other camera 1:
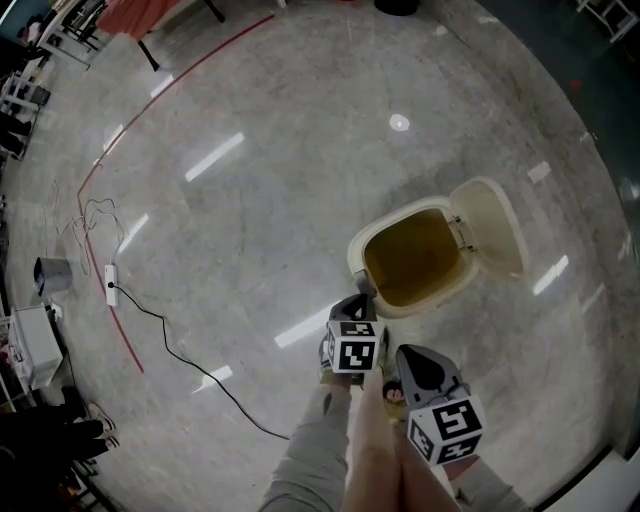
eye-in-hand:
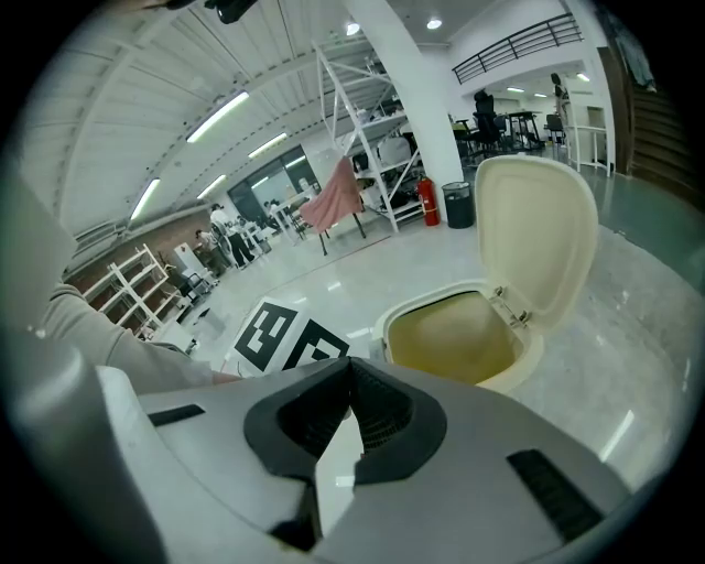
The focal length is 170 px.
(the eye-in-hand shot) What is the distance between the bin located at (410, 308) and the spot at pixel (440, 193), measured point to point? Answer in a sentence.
It comes to 4.3 ft.
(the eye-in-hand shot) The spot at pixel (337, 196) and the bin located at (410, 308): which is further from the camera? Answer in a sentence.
The more distant is the spot at pixel (337, 196).
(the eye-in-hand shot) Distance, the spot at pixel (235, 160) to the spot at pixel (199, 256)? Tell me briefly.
Around 9.4 ft.
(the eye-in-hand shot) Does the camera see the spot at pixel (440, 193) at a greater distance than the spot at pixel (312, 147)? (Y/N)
N.
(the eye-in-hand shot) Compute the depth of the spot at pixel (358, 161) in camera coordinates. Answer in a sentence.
Its depth is about 8.9 ft.
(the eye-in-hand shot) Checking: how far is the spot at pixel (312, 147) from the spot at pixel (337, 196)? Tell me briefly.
13.4 ft
